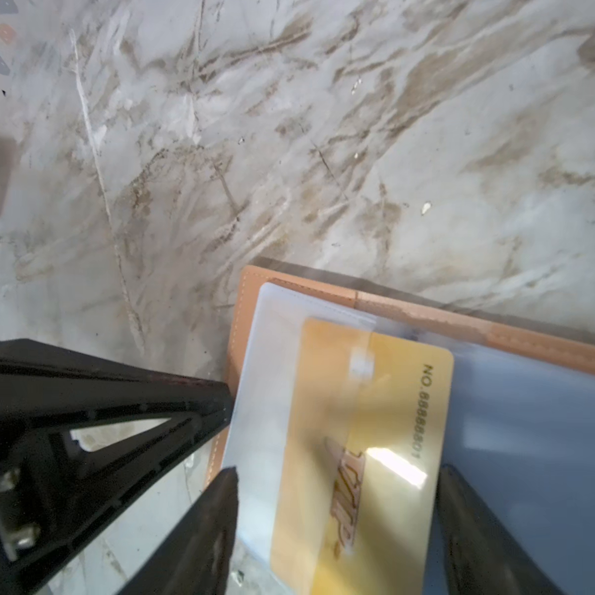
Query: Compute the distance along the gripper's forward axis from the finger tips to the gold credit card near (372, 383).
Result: Something like 19 mm.
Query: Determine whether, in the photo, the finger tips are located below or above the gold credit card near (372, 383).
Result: The finger tips appear below the gold credit card near (372, 383) in the photo.
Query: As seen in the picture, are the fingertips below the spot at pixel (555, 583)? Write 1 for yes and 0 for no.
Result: 0.
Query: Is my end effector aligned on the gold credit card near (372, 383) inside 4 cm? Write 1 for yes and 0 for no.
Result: 1
